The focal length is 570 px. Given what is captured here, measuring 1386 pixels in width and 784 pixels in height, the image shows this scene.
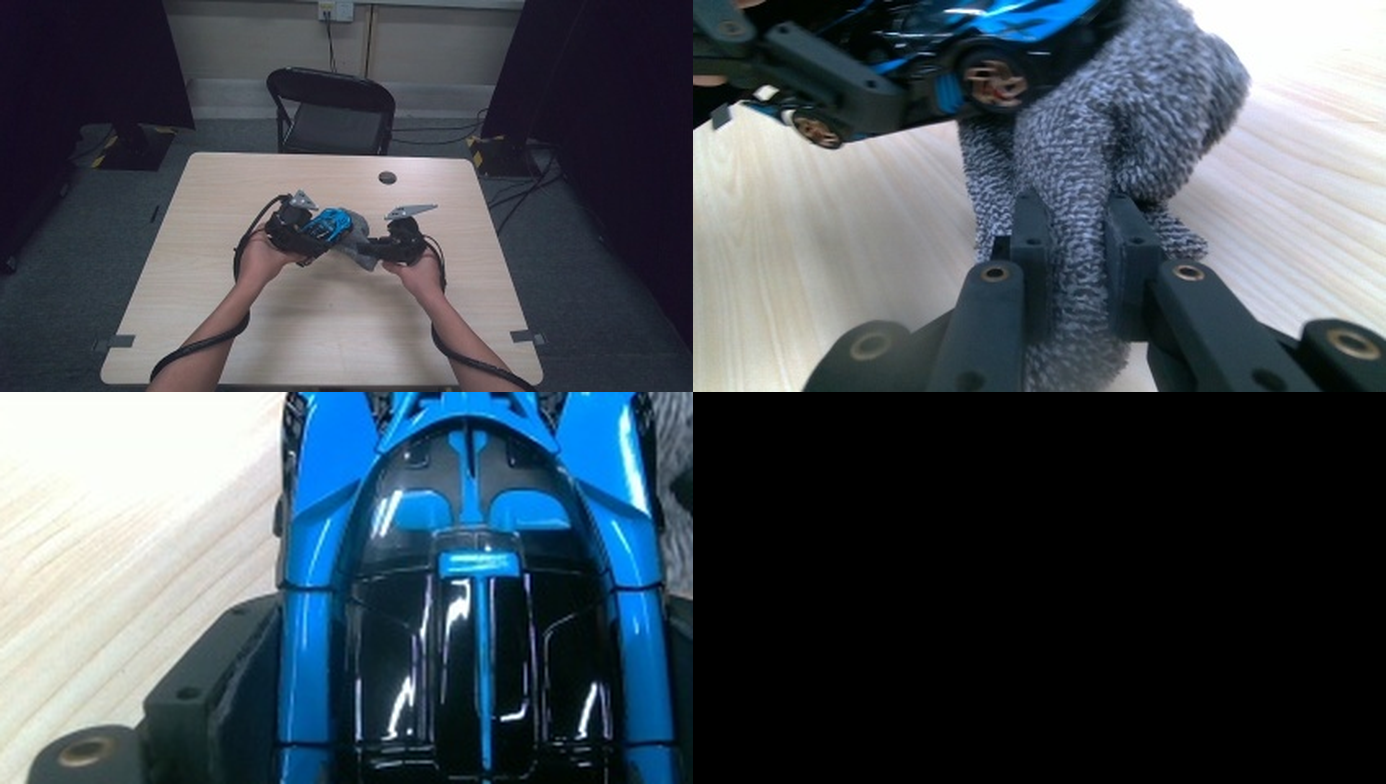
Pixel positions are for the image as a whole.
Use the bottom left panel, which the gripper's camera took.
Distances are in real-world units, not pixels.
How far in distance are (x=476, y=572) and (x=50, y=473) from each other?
0.767ft

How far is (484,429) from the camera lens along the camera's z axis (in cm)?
8.7

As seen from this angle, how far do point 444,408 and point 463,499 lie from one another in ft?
0.053

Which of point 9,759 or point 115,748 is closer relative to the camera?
point 115,748

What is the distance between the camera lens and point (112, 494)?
0.821ft

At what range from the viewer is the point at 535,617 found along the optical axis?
0.077 m

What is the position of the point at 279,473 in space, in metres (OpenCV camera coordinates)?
(-0.028, -0.049, 0.249)

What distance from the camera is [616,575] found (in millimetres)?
78

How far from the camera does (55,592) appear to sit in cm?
23.1

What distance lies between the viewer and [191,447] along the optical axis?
258 mm

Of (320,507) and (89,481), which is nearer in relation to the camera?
(320,507)

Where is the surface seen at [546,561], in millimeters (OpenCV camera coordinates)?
(29, -4, 79)

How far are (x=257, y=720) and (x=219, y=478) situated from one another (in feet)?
0.616

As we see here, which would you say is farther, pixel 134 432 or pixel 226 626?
pixel 134 432

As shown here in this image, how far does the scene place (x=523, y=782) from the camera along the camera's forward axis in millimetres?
74

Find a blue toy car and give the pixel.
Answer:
(481, 606)

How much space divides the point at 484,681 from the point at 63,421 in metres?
0.257

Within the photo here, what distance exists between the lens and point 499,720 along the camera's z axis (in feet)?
0.247
